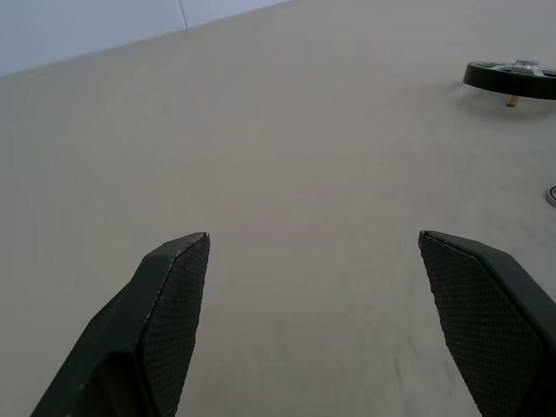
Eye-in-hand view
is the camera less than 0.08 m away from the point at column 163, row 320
yes
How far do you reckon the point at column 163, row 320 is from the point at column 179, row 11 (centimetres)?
Approximately 60.1 cm.
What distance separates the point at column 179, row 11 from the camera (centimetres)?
It's 54.9 cm away.
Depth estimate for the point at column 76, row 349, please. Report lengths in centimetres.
5.8 cm from the camera.
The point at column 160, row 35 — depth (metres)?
Around 0.559 m.
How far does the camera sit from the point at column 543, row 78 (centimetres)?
23.4 cm or so.
